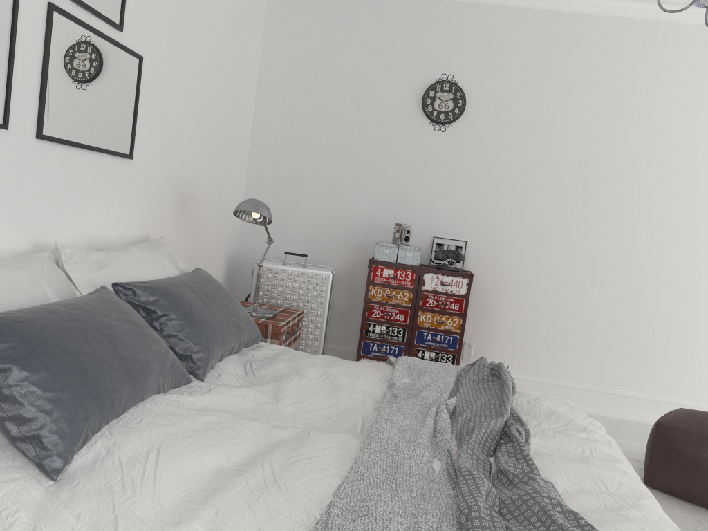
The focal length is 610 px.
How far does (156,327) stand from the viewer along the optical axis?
2317 millimetres

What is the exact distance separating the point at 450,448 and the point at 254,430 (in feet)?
1.98

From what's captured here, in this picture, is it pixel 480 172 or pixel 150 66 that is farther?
pixel 480 172

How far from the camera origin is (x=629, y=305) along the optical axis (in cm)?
452

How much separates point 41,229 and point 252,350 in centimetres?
103

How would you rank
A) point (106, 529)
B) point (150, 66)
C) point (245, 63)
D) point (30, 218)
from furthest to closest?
point (245, 63)
point (150, 66)
point (30, 218)
point (106, 529)

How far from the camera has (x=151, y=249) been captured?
2.81m

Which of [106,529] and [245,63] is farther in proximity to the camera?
[245,63]

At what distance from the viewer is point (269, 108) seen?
15.6 ft

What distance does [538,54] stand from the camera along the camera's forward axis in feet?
14.7

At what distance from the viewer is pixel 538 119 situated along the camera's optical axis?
4.51 meters

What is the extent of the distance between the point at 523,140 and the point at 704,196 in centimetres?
134

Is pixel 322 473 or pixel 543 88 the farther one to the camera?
pixel 543 88

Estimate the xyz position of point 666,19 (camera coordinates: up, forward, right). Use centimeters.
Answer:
(174, 435, 221)

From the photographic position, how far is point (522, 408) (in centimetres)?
261

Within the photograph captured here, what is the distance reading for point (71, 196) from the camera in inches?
98.7

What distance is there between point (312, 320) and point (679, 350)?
8.88ft

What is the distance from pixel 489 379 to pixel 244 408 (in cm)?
119

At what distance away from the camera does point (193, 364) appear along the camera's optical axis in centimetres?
230

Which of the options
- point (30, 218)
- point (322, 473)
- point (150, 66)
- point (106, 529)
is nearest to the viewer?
point (106, 529)

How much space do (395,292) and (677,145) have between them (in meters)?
2.29

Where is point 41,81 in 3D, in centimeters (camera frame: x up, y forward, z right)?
(66, 222, -113)

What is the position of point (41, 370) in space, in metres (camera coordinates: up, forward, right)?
(-0.26, 1.49, -0.76)
